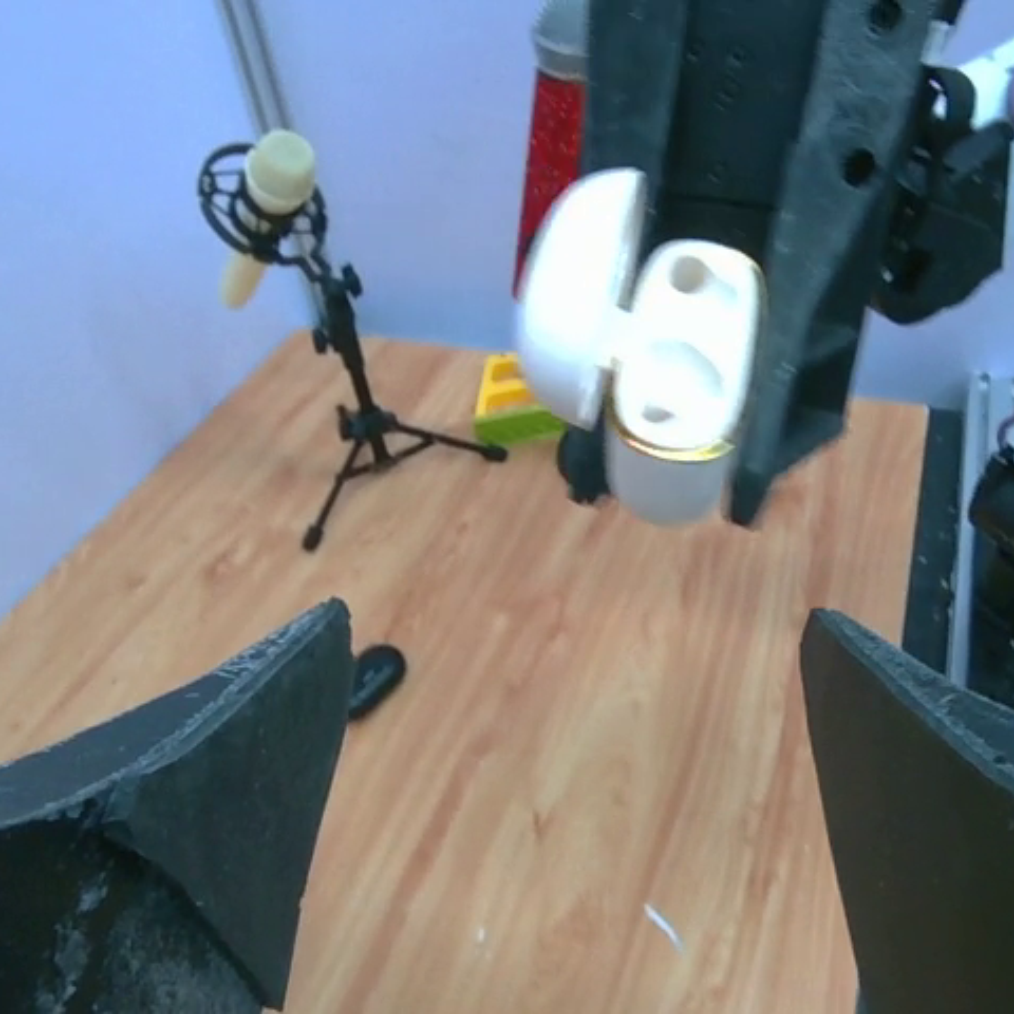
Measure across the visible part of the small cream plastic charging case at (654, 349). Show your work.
Actual size ≈ 3.9 cm
Edge pixels: (518, 323), (748, 367)
Apparent size = √((748 − 518)² + (367 − 323)²) = 234 px
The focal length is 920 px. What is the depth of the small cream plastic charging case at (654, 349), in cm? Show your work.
Distance from the camera = focal length × actual size ÷ apparent size = 920 × 3.9 ÷ 234 = 15.3 cm
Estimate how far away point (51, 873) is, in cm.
6.3
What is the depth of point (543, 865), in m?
0.56
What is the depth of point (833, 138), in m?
0.19
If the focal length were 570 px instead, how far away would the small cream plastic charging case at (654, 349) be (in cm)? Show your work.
Distance from the camera = focal length × actual size ÷ apparent size = 570 × 3.9 ÷ 234 = 9.5 cm
